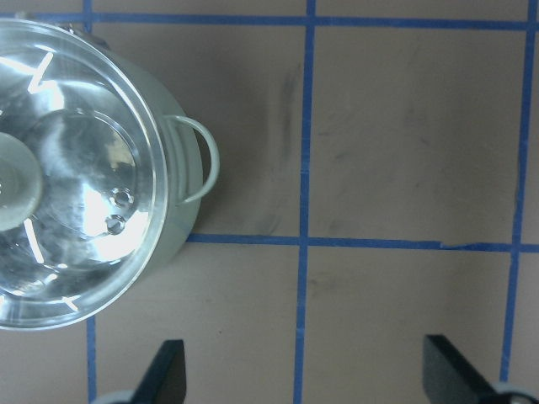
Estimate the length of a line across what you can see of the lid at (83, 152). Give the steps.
True span: about 21.8 cm
Edge pixels: (83, 40), (83, 317)
Span in the image = 317 - 40 = 277 px
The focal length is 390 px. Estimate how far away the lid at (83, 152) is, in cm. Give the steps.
Depth = focal length * true span / span in the image = 390 * 21.8 / 277 = 30.7 cm
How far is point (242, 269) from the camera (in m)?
0.44
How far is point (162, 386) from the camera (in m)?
0.12
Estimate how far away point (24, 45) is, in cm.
30.5
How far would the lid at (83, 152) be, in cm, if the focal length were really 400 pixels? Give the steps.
Depth = focal length * true span / span in the image = 400 * 21.8 / 277 = 31.5 cm
